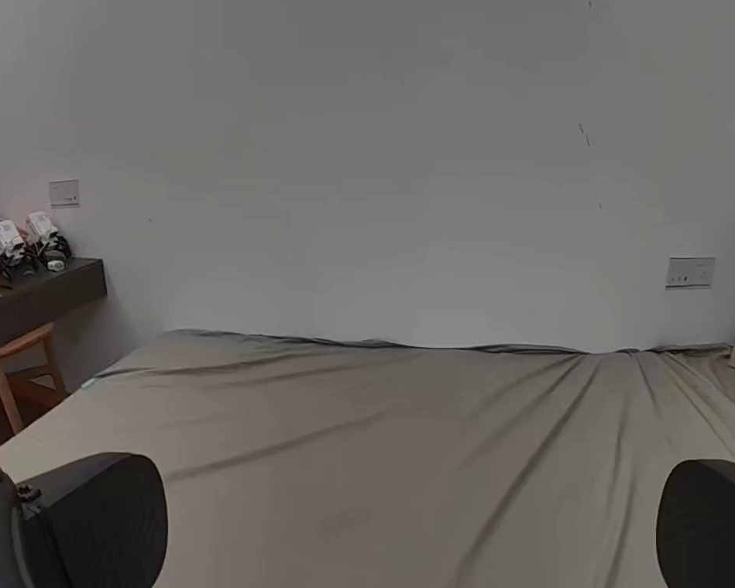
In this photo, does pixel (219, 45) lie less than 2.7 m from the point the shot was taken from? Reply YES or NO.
YES
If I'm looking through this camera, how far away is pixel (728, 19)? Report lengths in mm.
847 mm
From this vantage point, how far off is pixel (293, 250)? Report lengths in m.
1.315 m
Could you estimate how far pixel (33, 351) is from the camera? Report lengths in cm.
128.5 cm
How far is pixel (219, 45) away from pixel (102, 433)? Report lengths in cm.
111.3 cm
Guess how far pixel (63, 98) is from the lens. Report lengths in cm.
130.1 cm
